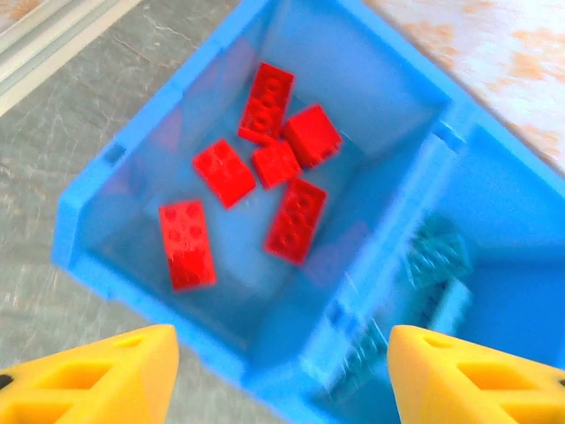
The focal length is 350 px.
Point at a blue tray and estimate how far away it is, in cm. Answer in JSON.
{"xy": [277, 327], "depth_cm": 23.2}
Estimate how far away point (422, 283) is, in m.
0.305
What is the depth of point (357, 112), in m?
0.287
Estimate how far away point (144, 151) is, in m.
0.189
